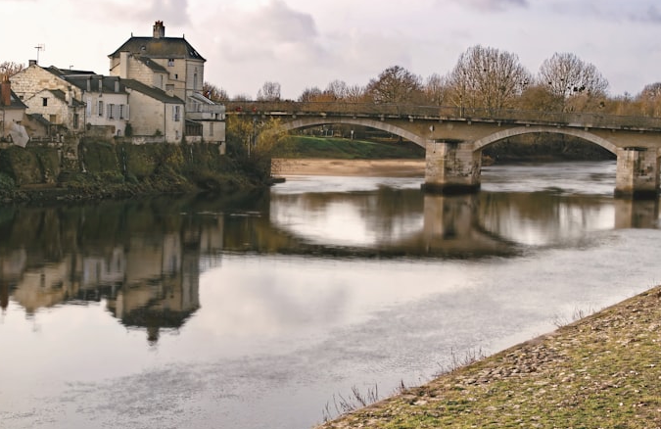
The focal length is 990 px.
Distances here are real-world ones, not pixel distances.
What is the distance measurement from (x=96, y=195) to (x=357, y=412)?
46790 mm

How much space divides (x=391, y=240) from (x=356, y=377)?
25.1 m

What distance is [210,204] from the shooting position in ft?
201

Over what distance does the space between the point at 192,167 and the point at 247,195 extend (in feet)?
17.0

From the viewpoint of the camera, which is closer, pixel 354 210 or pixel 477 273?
pixel 477 273

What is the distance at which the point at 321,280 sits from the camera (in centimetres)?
3401

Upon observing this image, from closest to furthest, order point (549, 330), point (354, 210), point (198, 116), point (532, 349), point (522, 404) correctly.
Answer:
point (522, 404)
point (532, 349)
point (549, 330)
point (354, 210)
point (198, 116)

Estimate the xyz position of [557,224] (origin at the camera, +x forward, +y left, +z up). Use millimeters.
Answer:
(53247, -12077, -563)

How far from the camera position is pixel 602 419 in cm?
1489

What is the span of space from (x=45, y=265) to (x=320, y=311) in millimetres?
12477

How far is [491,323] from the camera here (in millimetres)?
26693

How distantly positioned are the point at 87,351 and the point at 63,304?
614cm

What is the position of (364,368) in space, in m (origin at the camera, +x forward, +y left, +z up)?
(21.56, -0.75, -3.38)

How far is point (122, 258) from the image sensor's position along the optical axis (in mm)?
37945

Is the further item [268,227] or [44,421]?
[268,227]

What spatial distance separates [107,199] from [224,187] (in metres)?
12.7

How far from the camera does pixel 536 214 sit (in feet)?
193

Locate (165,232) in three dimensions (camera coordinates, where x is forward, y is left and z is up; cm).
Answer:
(4626, 782, -85)

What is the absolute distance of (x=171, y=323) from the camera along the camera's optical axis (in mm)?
26026

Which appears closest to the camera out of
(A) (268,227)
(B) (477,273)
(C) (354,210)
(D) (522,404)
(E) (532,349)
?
(D) (522,404)

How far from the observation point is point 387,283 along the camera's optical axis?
3363 cm

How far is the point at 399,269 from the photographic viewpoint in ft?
121
